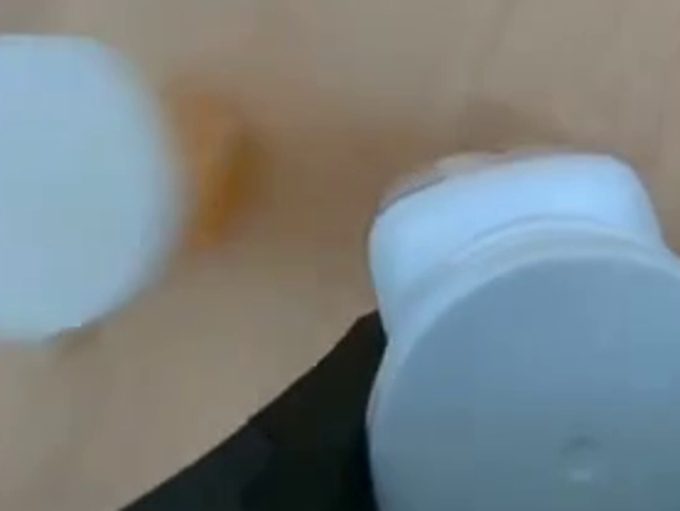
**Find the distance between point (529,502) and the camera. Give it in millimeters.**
Around 70 mm.

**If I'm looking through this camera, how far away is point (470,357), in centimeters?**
Around 7.0 cm.

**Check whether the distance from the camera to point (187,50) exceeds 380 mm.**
No.

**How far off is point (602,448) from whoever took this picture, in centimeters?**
Around 6.9 cm.

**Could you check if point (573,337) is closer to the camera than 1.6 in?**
No.

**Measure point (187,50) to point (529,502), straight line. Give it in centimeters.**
Around 14.5 cm.

